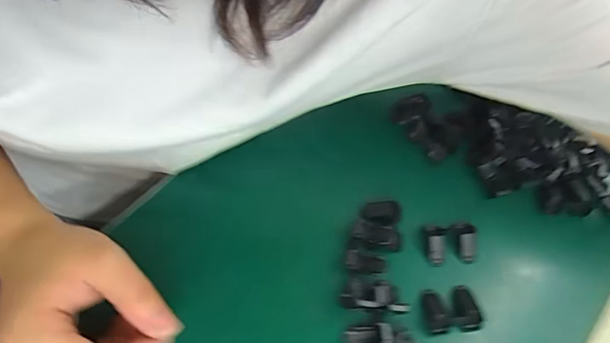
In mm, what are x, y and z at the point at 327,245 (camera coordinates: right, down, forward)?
(19, 61, 360)

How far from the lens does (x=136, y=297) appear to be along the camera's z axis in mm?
239

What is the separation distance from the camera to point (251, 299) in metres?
0.345

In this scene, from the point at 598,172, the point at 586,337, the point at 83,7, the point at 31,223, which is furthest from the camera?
the point at 598,172

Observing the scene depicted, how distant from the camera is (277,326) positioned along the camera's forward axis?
34.1cm

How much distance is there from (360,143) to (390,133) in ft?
0.087

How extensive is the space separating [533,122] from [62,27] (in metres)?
0.336

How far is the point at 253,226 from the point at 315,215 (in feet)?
0.173

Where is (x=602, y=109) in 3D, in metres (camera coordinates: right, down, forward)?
(0.170, -0.035, 0.246)

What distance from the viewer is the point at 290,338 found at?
0.340 m

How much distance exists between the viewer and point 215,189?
0.360 metres

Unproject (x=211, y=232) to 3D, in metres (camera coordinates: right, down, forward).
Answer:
(-0.076, 0.050, 0.351)

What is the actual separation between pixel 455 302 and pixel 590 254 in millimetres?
120

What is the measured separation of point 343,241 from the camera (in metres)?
0.356

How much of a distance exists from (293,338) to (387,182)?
5.73 inches

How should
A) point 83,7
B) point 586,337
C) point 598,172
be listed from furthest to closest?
point 598,172, point 586,337, point 83,7

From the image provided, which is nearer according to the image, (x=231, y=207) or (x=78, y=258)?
(x=78, y=258)

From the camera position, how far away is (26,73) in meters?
0.238

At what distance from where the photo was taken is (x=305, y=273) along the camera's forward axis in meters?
0.356

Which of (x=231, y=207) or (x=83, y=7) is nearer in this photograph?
(x=83, y=7)

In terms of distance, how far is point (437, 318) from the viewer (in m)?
0.286

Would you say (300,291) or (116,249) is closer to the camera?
(116,249)
